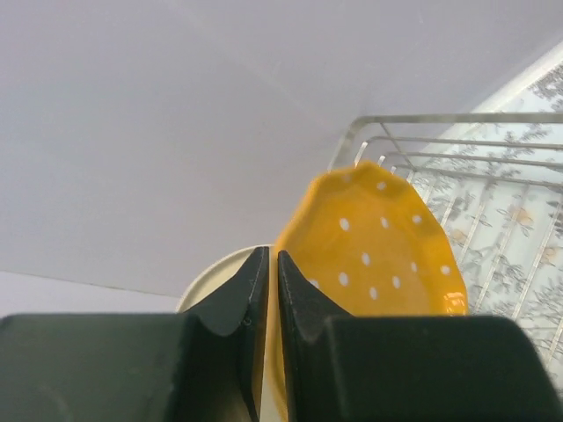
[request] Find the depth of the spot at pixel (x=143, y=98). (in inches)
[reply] The camera is 11.8 in from the spot at pixel (x=143, y=98).
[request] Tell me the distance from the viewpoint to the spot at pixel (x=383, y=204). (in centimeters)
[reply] 24.1 cm from the camera.
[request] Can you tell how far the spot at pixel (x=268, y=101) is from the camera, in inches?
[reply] About 13.2 in.
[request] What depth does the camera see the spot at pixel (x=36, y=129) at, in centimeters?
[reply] That's 29.7 cm.
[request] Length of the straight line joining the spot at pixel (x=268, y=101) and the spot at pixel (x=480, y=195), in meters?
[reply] The distance is about 0.239 m.
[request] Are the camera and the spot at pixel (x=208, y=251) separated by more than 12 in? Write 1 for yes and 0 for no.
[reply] 1
